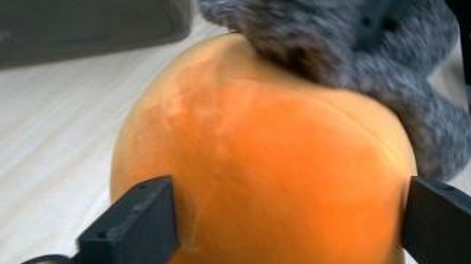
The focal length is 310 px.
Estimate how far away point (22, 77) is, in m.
0.244
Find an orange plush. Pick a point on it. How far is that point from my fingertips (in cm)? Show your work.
Where the fingertips would meet: pixel (288, 194), depth ≈ 11.4 cm
Orange plush: pixel (281, 150), depth ≈ 8.0 cm
Ahead = object depth − fingertip depth = 8.0 − 11.4 = -3.4 cm
Right of the fingertips ≈ -0.5 cm
Down from the fingertips ≈ -1.3 cm
Distance = √(ahead² + right² + down²) = √((-3.4)² + (-0.5)² + (-1.3)²) = 3.7 cm
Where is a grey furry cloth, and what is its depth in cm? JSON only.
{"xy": [301, 32], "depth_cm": 9.6}
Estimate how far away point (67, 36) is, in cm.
24.8
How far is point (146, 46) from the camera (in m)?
0.282
